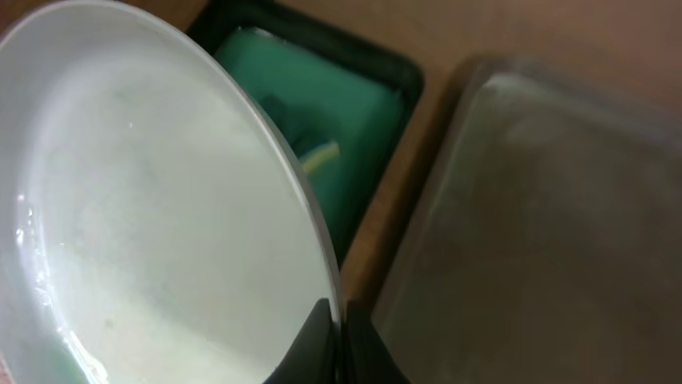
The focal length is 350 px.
Please tell me the depth of point (378, 57) as seen from the camera.
~28.9 centimetres
How far back from the lens is point (438, 84)?
~32.6 centimetres
If I drew a straight line from point (378, 57) to point (285, 201), how long would it be?
~22.6 centimetres
Point (596, 305) closer than 60 centimetres to the lens?
yep
How far away does point (285, 201) sit from the point where this was shot?
~10.1 centimetres
How far is point (355, 29) located from point (177, 211)?
~28.5 centimetres
how far away is point (438, 84) from point (596, 305)
~22.5 centimetres
which of point (355, 29) and point (177, 211) does the camera see from farther away
point (355, 29)
